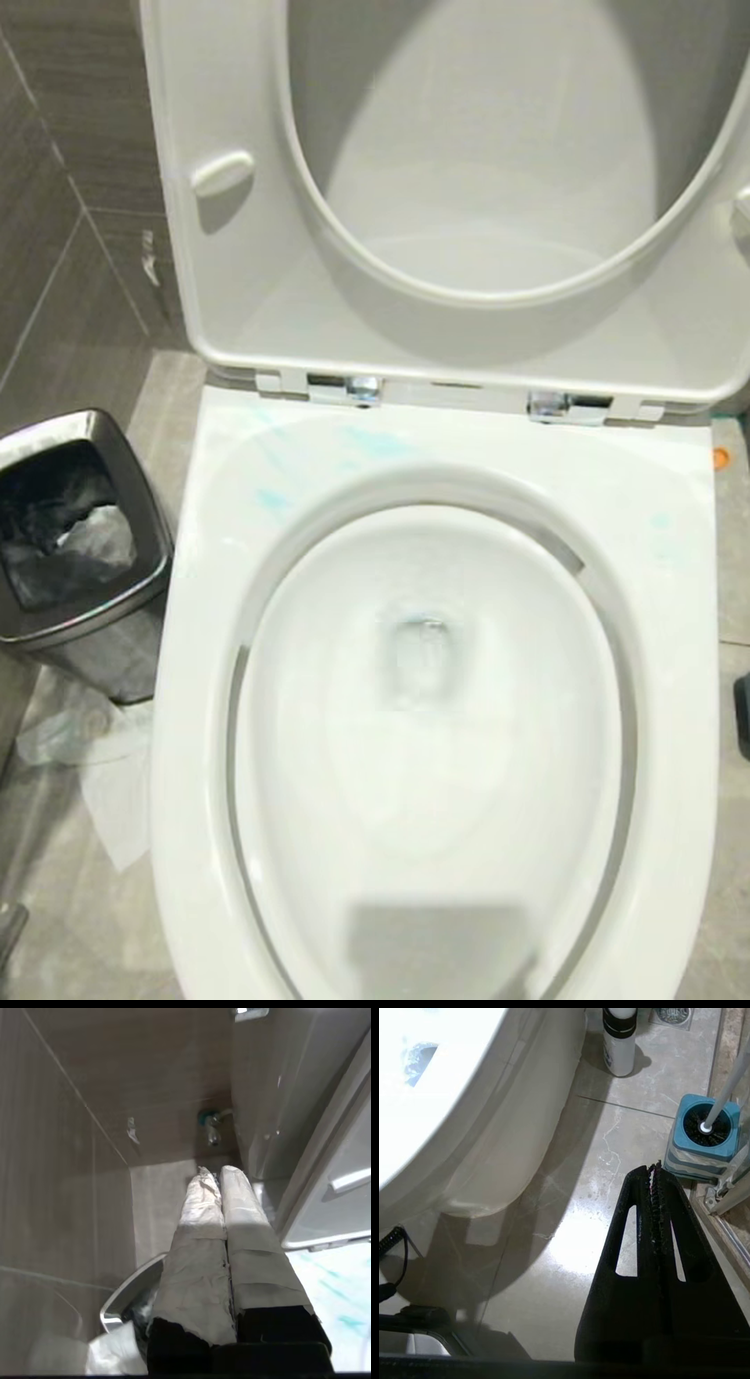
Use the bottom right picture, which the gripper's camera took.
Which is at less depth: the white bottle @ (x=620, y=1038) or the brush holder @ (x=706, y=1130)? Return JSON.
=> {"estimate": "brush holder"}
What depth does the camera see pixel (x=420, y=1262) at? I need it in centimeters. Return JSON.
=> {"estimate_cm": 68.3}
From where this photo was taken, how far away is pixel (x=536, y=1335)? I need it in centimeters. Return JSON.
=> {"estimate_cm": 60.0}
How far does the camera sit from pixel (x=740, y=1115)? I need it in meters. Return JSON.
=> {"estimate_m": 0.491}
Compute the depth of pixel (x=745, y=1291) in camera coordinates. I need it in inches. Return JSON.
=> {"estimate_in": 22.6}
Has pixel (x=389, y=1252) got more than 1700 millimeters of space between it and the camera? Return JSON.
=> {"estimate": false}
